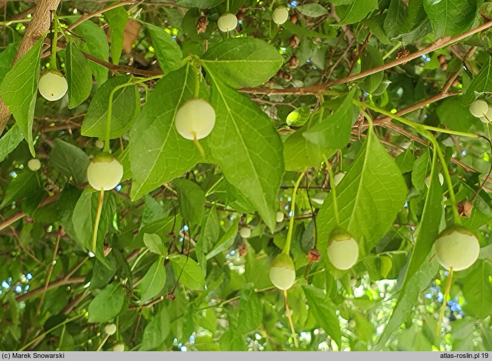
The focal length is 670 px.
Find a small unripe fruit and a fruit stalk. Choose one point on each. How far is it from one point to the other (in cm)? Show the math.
Small unripe fruit: pixel (456, 248), depth ≈ 15.4 cm
Fruit stalk: pixel (293, 213), depth ≈ 17.6 cm
Offset across the image ≈ 3.7 cm
Depth offset = 17.6 - 15.4 = 2.2 cm
Straight-line distance = √(offset across the image² + depth offset²) = √(3.7² + 2.2²) = 4.3 cm
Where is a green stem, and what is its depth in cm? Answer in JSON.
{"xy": [433, 141], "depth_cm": 16.7}
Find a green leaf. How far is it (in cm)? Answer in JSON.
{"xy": [246, 148], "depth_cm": 15.4}
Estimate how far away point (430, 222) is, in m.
0.156
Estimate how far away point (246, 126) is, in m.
0.155
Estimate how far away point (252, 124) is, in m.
0.155
